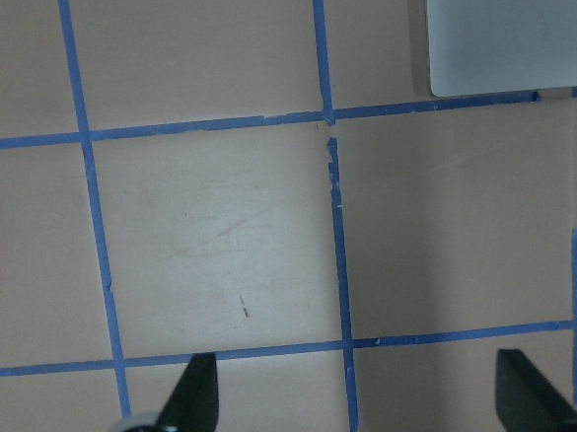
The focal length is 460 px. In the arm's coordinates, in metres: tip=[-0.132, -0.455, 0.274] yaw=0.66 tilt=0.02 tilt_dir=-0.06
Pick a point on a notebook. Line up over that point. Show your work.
Notebook: at (523, 28)
Going straight down, the gripper lands at: (328, 216)
Gap right in the picture ≈ 0.183 m
Gap up in the picture ≈ 0.176 m
Picture right, in the arm's axes = (cos(yaw), sin(yaw)) = (cos(0.66), sin(0.66)) = (0.790, 0.613)
Picture up, in the arm's axes = (-sin(yaw), cos(yaw)) = (-0.613, 0.790)
Move = gap right × picture right + gap up × picture up = 0.183 × (0.790, 0.613) + 0.176 × (-0.613, 0.790) = (0.037, 0.251) m
Target = tip + move = (-0.132, -0.455) + (0.037, 0.251) = (-0.095, -0.204) m
Distance to move = √(0.037² + 0.251²) = 0.254 m
Lined up to begin with (within 0.02 m)? 0.254 ≥ 0.02, so no
